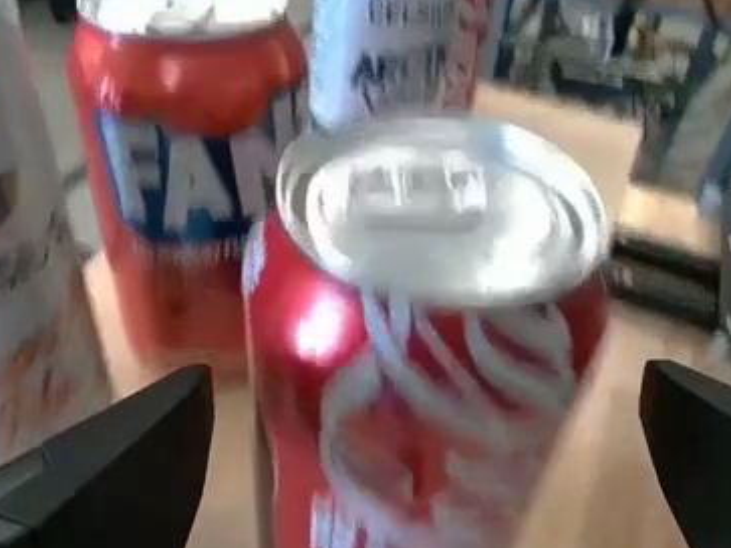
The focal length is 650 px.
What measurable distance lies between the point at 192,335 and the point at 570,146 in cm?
26.7

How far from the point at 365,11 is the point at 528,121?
0.196 m

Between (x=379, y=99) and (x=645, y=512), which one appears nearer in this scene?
(x=379, y=99)

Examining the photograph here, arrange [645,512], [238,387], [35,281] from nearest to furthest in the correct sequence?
[35,281], [238,387], [645,512]

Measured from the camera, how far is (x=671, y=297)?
495 millimetres

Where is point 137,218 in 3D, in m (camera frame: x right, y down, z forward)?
(-0.064, -0.015, 0.183)

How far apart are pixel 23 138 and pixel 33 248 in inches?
0.86

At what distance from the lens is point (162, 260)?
191mm

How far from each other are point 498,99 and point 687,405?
36.2cm

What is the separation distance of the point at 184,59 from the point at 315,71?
0.121 meters

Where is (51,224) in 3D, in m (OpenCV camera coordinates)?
(-0.061, -0.010, 0.127)

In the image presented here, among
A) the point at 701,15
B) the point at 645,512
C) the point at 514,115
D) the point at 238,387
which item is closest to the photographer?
the point at 238,387

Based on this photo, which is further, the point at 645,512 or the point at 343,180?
the point at 645,512

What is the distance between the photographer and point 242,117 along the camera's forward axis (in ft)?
0.547

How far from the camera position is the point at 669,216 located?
1.973ft

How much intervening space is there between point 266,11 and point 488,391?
4.77 inches

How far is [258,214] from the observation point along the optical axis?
0.610 ft

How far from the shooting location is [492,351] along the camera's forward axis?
0.089 metres

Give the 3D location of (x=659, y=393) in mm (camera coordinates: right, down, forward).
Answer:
(45, 18, 99)

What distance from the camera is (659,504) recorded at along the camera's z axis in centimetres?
37.4

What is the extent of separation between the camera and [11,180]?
113 millimetres

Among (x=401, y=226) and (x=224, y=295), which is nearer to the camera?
(x=401, y=226)

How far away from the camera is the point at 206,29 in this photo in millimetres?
159
